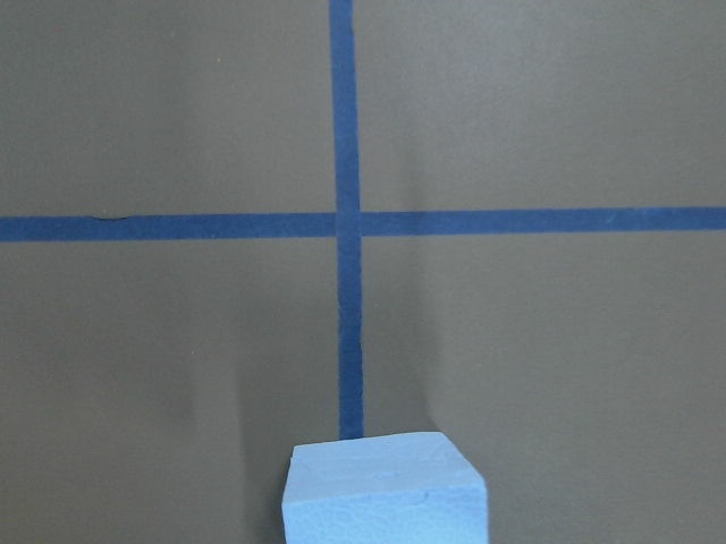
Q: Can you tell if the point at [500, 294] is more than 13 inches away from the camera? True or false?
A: False.
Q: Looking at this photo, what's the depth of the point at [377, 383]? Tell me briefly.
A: About 8.4 inches from the camera.
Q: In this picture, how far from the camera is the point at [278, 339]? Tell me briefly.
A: Approximately 8.4 inches.
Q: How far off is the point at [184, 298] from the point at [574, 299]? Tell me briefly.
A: About 6.3 inches, straight-line.
